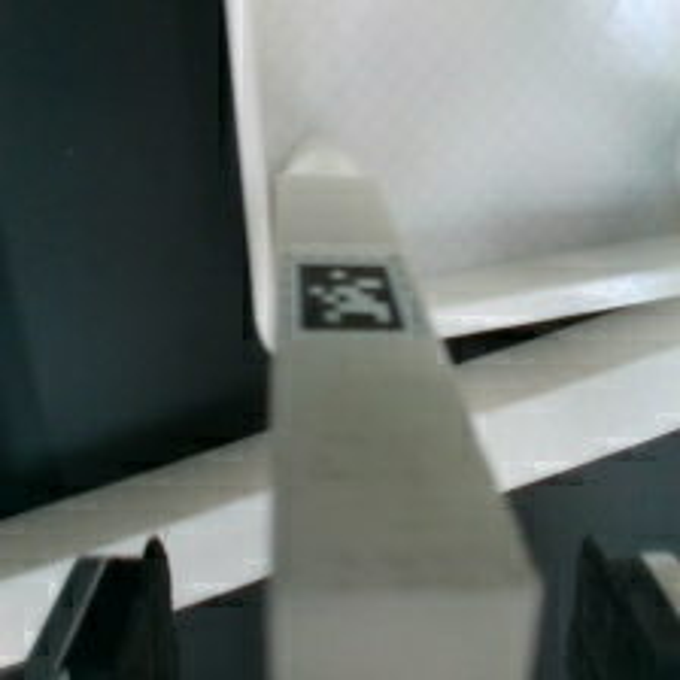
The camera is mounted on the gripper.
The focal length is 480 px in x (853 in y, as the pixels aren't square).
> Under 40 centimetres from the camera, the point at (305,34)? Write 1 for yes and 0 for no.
1
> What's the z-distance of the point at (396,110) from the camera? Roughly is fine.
Around 18 centimetres
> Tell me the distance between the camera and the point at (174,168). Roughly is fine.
Around 18 centimetres
